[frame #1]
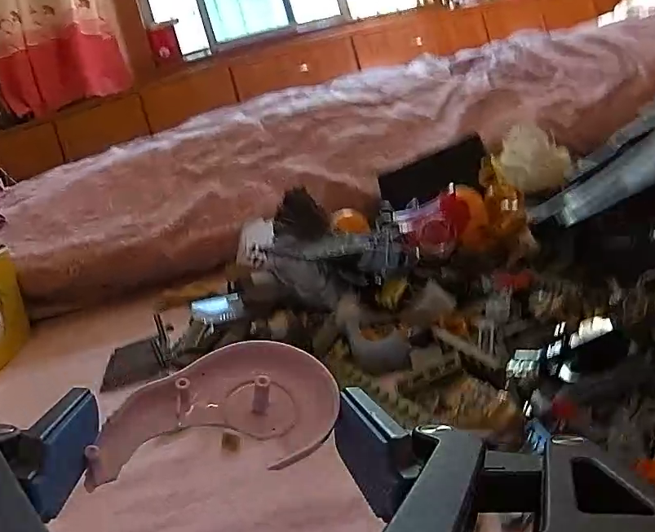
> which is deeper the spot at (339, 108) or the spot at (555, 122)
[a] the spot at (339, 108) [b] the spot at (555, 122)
a
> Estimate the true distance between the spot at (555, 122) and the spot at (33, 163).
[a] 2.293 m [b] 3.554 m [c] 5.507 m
a
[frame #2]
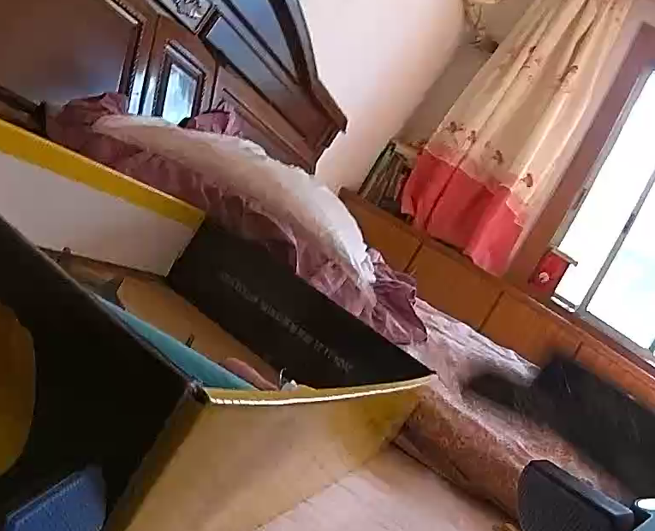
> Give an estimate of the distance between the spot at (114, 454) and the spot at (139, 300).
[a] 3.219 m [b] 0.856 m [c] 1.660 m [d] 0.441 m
d
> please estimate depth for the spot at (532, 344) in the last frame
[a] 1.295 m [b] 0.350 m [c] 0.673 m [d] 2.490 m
d
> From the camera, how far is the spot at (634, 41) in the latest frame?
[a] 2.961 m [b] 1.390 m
a
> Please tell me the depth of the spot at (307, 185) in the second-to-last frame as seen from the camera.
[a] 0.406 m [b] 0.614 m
b
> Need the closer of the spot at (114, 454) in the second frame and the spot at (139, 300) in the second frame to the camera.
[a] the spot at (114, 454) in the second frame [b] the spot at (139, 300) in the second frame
a
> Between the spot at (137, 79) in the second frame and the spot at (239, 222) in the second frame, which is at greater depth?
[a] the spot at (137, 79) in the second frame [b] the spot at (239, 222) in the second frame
a
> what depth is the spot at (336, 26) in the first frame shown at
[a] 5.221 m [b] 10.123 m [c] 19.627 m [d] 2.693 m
d
